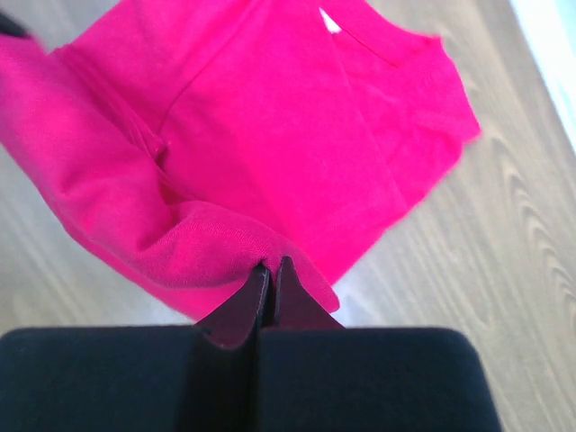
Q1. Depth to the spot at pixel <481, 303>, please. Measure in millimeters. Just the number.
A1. 299

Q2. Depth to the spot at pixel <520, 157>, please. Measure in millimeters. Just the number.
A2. 296

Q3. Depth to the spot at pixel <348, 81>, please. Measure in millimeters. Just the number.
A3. 264

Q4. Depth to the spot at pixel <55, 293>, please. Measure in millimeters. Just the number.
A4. 260

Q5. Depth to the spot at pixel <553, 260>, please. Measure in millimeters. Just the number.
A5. 305

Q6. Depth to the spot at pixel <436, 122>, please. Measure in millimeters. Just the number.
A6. 274

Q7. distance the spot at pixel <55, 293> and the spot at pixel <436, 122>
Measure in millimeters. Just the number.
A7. 317

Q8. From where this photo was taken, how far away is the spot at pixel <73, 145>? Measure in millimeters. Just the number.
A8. 134

